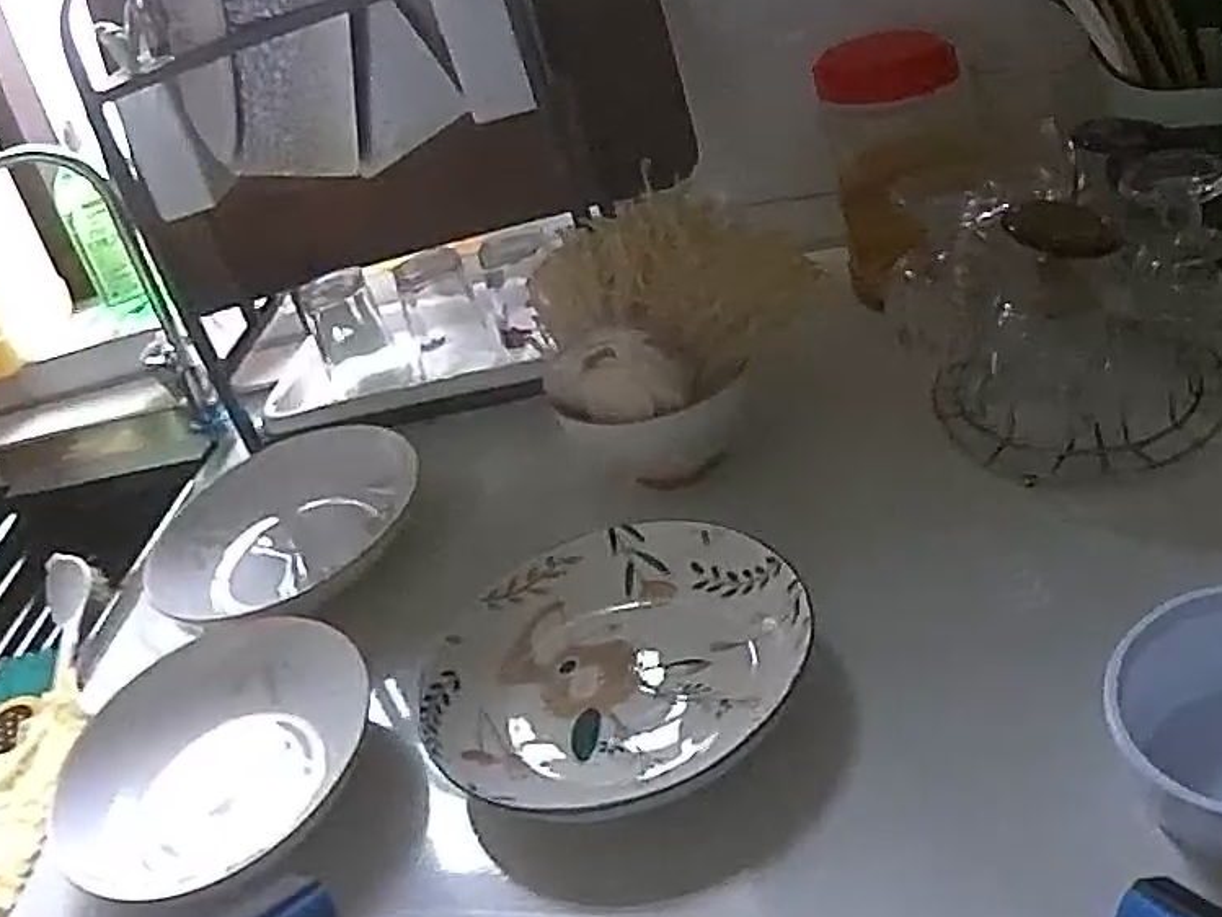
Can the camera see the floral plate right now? Yes
